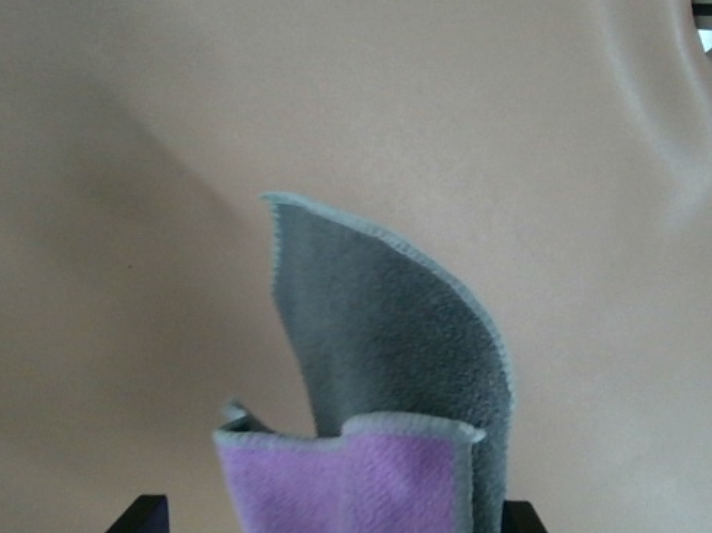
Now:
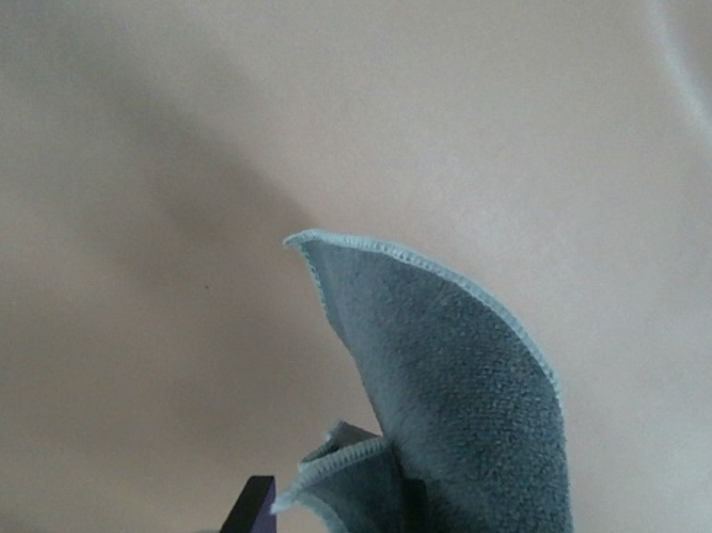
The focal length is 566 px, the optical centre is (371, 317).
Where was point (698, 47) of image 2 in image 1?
[638, 40]
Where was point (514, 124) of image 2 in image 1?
[455, 108]
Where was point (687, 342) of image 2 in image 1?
[618, 333]
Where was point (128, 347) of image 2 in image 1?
[43, 327]
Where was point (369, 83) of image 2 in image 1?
[305, 57]
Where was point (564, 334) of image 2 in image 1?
[499, 322]
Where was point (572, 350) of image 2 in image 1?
[508, 338]
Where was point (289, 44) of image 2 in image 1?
[219, 9]
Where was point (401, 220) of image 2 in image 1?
[337, 202]
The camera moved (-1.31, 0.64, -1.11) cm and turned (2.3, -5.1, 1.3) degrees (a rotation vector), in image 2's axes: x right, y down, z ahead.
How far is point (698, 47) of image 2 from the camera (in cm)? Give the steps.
In image 1: (638, 40)
Lens distortion: small
With the camera's turn undone = (638, 40) rotated by (-2.3, 5.1, -1.3) degrees = (690, 49)
Shift in x = 690 - 698 = -8 px, too small to triangulate
Depth by eye ~ 42.8 cm
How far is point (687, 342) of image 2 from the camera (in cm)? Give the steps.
In image 1: (618, 333)
Lens distortion: small
With the camera's turn undone = (618, 333) rotated by (-2.3, 5.1, -1.3) degrees = (682, 351)
Shift in y = 351 - 342 = 9 px, too small to triangulate
Depth by eye ~ 55.3 cm
